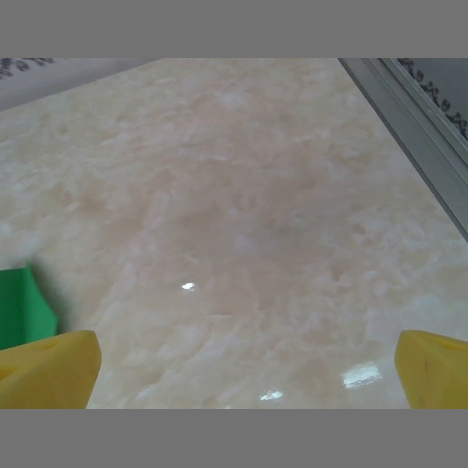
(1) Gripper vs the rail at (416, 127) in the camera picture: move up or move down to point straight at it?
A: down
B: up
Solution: B: up
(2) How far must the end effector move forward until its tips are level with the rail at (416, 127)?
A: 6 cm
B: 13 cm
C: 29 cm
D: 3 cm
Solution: C: 29 cm
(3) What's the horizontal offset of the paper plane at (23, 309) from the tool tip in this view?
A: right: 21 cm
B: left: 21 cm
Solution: B: left: 21 cm
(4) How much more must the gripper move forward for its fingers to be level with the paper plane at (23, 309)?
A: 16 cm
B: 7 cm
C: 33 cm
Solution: A: 16 cm
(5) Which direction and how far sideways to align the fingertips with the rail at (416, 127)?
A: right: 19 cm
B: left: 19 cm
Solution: A: right: 19 cm
